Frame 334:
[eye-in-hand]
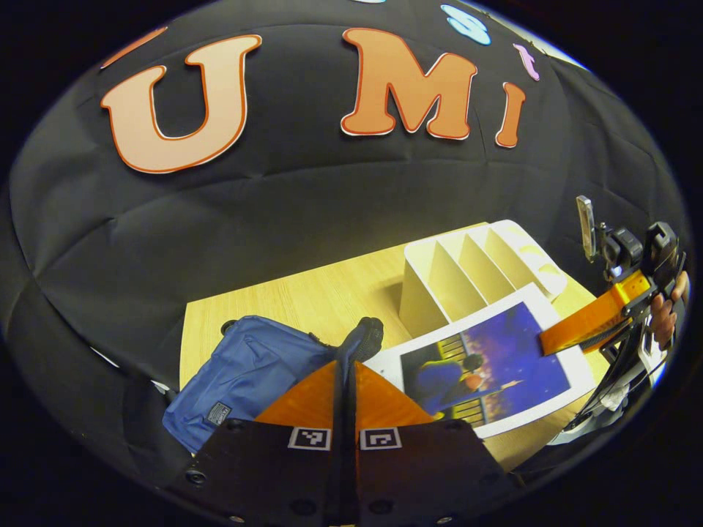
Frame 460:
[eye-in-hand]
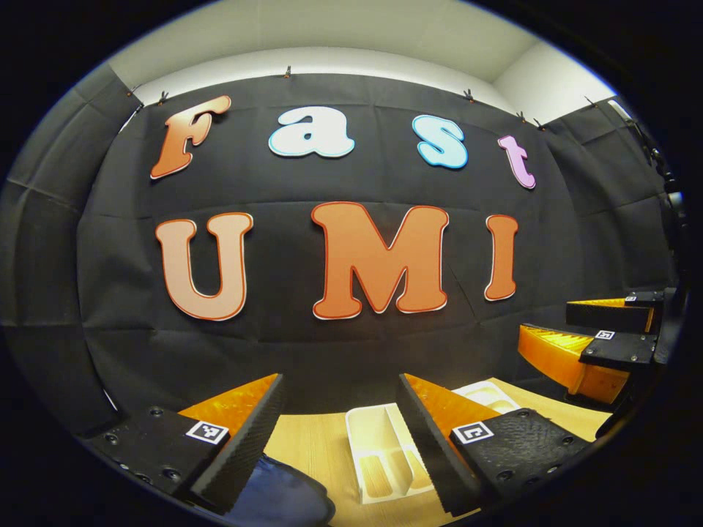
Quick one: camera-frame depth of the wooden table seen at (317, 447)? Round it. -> 44 cm
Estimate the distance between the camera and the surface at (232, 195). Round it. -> 53 cm
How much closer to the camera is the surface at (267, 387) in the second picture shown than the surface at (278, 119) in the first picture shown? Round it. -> 23 cm
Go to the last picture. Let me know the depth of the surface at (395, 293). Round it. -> 60 cm
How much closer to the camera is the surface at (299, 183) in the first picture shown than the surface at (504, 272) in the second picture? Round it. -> 21 cm
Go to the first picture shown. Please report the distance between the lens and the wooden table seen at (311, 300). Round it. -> 58 cm
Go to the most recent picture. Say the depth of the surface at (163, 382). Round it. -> 50 cm
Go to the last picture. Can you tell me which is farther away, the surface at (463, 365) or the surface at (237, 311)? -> The surface at (463, 365)
